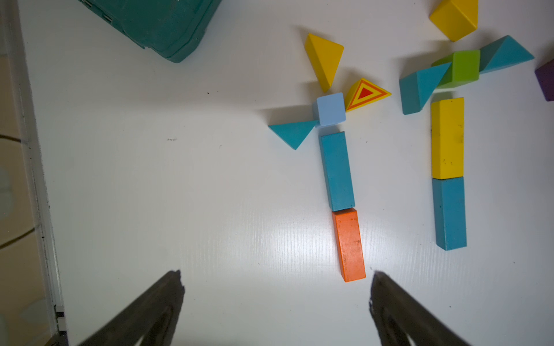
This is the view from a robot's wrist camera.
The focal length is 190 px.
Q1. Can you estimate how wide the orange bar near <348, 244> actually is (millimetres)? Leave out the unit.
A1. 31

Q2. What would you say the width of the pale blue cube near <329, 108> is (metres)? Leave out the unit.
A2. 0.033

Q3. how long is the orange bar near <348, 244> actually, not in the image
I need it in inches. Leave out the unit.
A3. 3.6

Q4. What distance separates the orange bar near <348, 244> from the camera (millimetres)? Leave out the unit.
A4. 250

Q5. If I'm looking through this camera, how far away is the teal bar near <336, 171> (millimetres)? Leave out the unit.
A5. 239

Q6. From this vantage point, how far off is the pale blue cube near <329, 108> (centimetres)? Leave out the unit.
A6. 21.4

